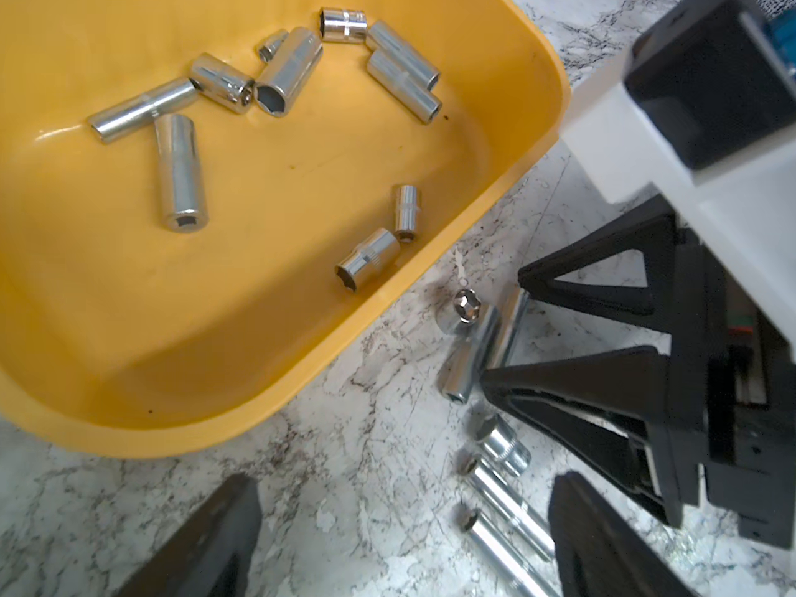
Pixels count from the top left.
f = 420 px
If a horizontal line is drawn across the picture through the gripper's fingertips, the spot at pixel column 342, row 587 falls below it.
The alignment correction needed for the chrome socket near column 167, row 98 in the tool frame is 10.2 cm to the left and 6.2 cm up.
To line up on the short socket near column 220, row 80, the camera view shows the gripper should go up.
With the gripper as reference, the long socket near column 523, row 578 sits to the right.
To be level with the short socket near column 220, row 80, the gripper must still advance 14.3 cm.
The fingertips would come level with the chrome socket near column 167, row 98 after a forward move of 13.2 cm.
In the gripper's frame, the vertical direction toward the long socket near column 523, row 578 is down.
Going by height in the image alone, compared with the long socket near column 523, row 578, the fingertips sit higher.
